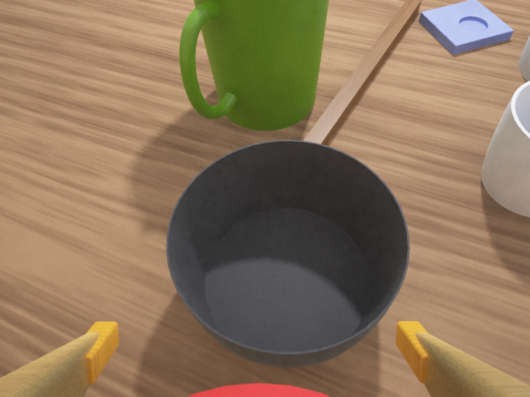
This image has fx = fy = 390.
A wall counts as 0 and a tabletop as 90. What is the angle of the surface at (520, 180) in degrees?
6°
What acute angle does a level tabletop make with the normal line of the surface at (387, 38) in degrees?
90°
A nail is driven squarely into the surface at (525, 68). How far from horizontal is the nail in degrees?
7°
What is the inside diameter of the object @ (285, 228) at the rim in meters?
0.12 m
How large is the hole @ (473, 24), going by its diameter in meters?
0.03 m
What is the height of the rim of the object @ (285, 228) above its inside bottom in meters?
0.06 m
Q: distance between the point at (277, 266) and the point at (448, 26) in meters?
0.30 m
